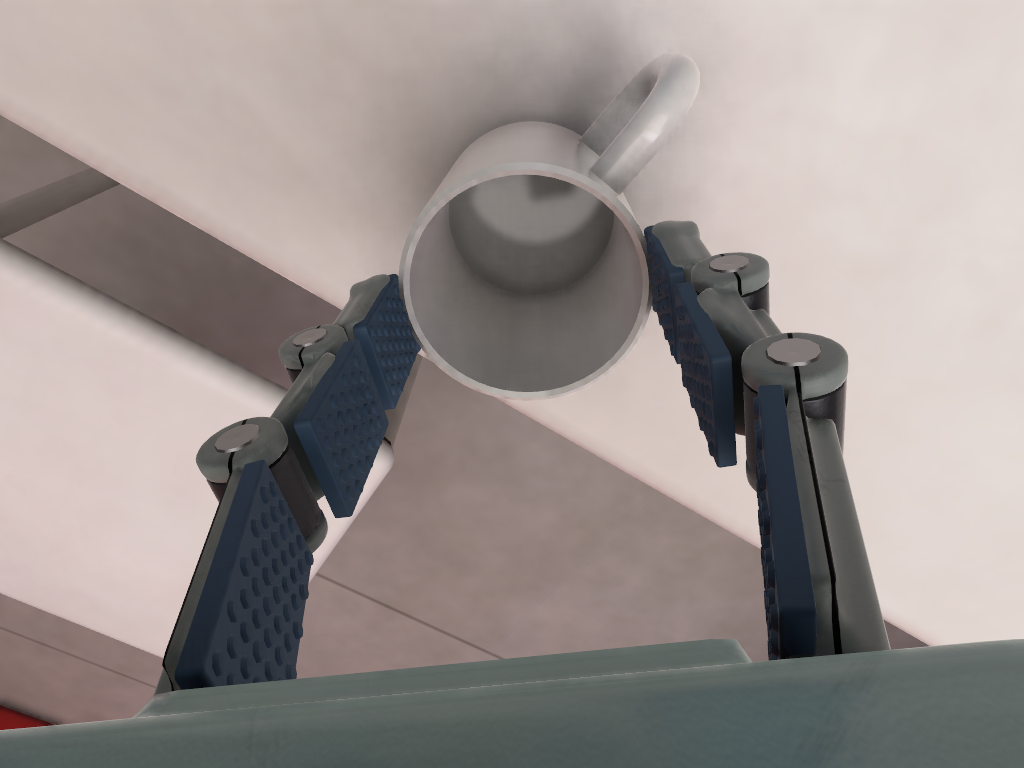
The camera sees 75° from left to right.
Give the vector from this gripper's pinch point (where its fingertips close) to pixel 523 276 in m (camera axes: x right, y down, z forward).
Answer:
(0.001, -0.025, 0.084)

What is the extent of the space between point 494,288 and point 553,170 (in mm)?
93

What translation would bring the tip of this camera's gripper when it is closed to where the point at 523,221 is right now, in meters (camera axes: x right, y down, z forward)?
(0.001, -0.043, 0.073)

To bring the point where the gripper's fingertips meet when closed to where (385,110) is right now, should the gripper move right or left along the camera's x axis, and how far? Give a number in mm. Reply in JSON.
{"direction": "left", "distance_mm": 47}

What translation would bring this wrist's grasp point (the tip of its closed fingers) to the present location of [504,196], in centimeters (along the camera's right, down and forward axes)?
(-0.6, -5.1, 6.9)

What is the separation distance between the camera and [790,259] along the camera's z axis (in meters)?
0.252

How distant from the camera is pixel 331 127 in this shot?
235 mm

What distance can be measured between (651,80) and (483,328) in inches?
3.60

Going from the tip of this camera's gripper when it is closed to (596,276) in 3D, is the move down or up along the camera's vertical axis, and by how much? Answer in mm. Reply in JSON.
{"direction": "up", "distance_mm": 23}

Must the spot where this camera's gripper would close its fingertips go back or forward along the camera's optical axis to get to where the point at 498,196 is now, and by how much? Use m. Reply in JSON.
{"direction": "forward", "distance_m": 0.069}

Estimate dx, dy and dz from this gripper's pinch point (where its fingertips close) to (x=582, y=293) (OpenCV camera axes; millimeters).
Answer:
(23, -17, 72)

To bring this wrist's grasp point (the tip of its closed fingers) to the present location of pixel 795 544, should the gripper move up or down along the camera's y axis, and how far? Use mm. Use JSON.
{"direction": "down", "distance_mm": 34}

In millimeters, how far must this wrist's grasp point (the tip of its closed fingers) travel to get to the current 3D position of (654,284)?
37

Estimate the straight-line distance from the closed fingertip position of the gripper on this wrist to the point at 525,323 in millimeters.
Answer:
68

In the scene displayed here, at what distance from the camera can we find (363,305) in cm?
16.7

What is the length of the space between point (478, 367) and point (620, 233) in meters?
0.068

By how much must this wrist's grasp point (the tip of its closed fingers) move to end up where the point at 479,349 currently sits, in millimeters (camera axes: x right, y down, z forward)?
(-13, 5, 44)

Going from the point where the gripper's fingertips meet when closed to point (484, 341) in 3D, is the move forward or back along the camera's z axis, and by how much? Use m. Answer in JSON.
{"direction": "forward", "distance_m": 0.050}

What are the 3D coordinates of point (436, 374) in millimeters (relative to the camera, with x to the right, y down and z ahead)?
(-130, -16, 1145)

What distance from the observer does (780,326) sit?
10.49 inches
